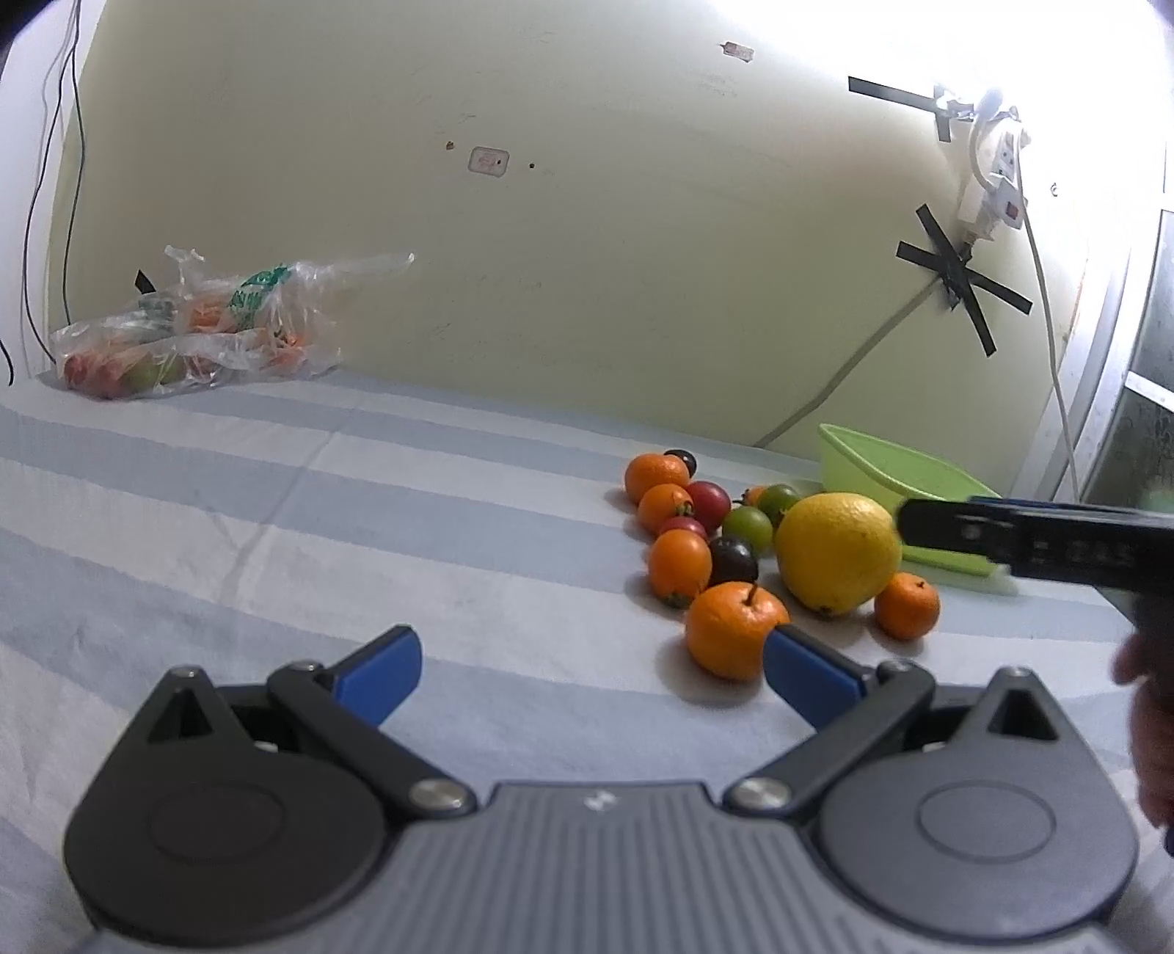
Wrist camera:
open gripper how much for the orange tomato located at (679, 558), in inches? 1.1 inches.
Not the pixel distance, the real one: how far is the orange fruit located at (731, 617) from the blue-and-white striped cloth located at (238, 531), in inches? 8.5 inches.
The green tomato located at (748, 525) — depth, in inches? 11.3 inches.
